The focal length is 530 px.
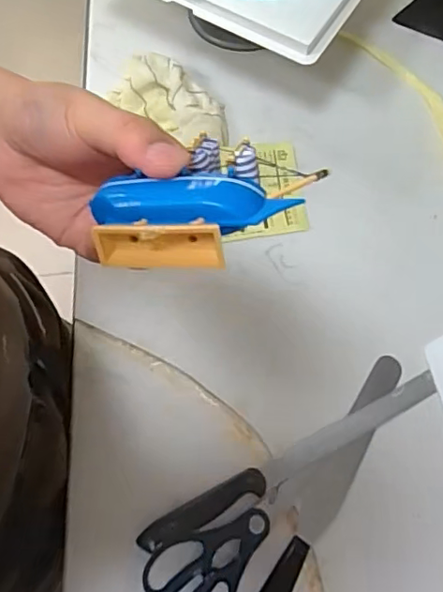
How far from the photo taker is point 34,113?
0.786 ft

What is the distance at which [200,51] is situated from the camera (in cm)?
77.6

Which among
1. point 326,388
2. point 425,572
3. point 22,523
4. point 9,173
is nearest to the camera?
point 9,173

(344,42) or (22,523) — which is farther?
(344,42)

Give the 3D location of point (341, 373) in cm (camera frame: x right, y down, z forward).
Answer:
(13.3, 7.8, 60.8)

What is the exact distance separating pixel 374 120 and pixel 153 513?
0.54 m

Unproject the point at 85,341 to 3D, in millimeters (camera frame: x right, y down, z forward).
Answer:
(-149, 42, 618)

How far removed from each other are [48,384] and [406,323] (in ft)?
1.27

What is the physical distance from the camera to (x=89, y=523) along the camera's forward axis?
55.7 centimetres

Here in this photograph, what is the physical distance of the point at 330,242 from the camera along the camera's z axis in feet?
2.16

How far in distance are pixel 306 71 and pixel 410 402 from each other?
488 millimetres

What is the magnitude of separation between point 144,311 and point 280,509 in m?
0.25

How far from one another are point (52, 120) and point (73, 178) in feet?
0.13

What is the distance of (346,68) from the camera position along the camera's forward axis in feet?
2.45

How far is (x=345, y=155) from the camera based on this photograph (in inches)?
26.98

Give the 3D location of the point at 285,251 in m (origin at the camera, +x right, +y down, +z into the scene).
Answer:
(0.079, -0.060, 0.654)

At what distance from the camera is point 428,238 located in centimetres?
65.3

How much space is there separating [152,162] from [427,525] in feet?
1.59

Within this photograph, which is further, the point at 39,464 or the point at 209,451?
the point at 209,451

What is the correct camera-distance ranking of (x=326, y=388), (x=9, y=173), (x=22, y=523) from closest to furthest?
(x=9, y=173) < (x=22, y=523) < (x=326, y=388)

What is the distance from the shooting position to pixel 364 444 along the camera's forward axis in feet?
1.89

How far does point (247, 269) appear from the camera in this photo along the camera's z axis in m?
0.65

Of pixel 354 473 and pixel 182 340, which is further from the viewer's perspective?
pixel 182 340
